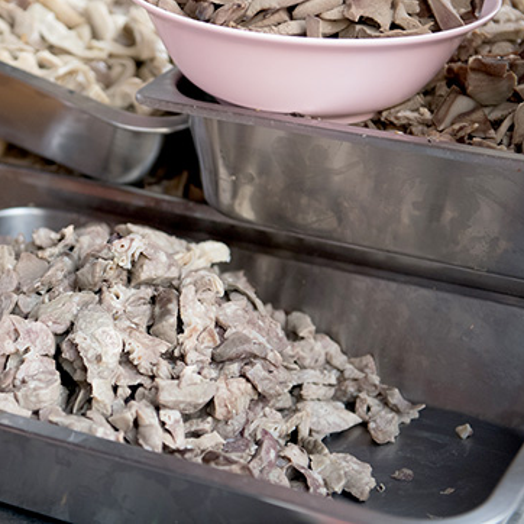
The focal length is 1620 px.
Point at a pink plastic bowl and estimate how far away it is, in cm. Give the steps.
Pixel: (309, 62)
Endpoints: (172, 60), (445, 62)
Apparent span = √((445 − 172)² + (62 − 60)²) = 273 px
Real span ≈ 17.5 cm
Depth = focal length × real span ÷ apparent span = 1620 × 17.5 ÷ 273 = 103.8 cm
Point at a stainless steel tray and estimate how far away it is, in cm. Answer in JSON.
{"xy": [123, 199], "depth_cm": 120.6}
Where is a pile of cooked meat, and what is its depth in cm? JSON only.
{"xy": [135, 353], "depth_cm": 101.9}
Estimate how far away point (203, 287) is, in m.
1.078
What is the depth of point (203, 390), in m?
1.013
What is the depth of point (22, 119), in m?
1.225
